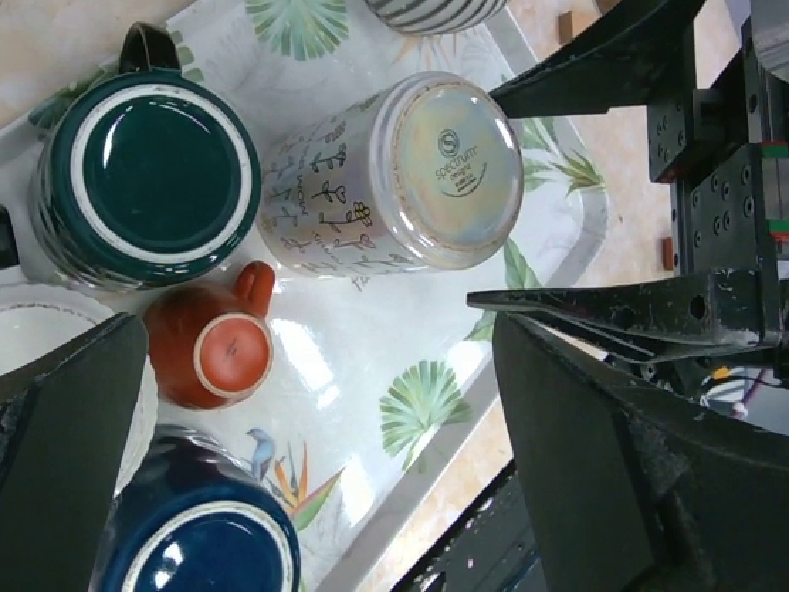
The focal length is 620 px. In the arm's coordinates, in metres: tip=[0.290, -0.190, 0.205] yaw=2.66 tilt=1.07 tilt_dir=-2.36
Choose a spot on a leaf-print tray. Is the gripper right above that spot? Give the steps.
Leaf-print tray: pixel (349, 429)
Going straight down, the gripper lands at: (161, 328)
Error right in the image ≈ 0.125 m
Error up in the image ≈ -0.060 m
Image right, in the arm's axes = (cos(yaw), sin(yaw)) = (cos(2.66), sin(2.66)) = (-0.886, 0.463)
Image up, in the arm's axes = (-sin(yaw), cos(yaw)) = (-0.463, -0.886)
Move = error right × image right + error up × image up = 0.125 × (-0.886, 0.463) + (-0.060) × (-0.463, -0.886) = (-0.083, 0.111) m
Goal = tip + move = (0.290, -0.190) + (-0.083, 0.111) = (0.207, -0.079) m
Distance to move = √((-0.083)² + 0.111²) = 0.139 m
Lined up (within 0.02 m)? 0.139 ≥ 0.02, so no
